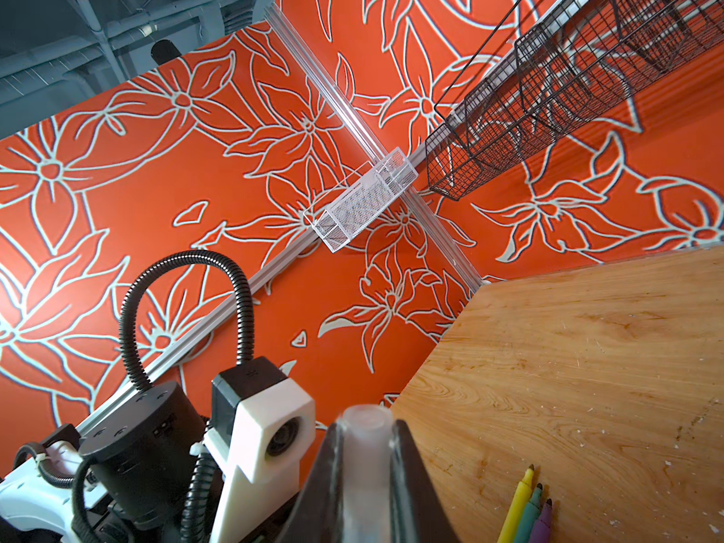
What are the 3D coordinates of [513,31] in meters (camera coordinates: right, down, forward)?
(0.243, -0.360, 0.471)

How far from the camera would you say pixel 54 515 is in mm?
275

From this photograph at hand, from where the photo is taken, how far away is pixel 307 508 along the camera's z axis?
0.063m

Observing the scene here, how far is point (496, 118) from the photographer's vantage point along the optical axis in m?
0.570

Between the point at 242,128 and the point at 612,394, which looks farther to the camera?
the point at 242,128

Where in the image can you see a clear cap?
(364, 451)

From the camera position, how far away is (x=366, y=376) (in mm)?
784

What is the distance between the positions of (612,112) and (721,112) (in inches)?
4.57

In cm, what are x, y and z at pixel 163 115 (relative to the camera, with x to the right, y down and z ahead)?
(-46.3, -34.2, 70.8)

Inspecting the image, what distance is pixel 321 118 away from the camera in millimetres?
853

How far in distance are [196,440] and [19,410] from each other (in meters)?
0.626

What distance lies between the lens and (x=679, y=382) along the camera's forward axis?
33.7 cm

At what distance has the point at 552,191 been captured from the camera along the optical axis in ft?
1.957

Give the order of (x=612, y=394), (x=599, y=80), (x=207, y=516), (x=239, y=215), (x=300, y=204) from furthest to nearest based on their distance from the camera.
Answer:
(x=300, y=204), (x=239, y=215), (x=599, y=80), (x=612, y=394), (x=207, y=516)

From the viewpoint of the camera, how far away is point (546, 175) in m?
0.586

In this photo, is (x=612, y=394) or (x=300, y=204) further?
(x=300, y=204)

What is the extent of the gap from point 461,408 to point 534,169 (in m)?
0.458

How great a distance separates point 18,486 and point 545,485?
53.5 cm
